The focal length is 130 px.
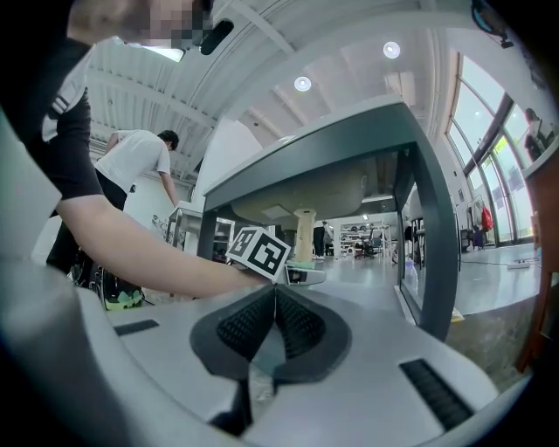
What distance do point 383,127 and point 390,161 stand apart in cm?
15.6

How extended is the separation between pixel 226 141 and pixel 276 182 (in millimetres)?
2183

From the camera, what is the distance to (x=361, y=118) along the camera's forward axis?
0.502ft

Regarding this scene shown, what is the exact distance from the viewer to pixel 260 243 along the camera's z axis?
0.20 meters

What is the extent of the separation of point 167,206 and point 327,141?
5.06 m

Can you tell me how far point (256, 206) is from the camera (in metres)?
0.40

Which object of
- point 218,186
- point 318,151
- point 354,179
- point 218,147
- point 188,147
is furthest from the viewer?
point 188,147

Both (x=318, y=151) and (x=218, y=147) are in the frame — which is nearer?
(x=318, y=151)

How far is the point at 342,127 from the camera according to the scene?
0.17 meters

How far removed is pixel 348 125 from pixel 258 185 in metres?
0.20

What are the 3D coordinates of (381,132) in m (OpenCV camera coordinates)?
(0.139, -0.118, 0.134)

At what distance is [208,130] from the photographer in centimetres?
221.1

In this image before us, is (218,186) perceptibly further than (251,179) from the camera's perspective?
Yes

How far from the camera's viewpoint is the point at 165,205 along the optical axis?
3.53 metres

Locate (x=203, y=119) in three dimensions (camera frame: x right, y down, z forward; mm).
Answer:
(-1455, -1937, 1988)

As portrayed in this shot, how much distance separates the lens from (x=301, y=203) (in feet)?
1.09

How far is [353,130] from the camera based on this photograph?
0.527 ft

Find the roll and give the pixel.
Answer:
(303, 234)
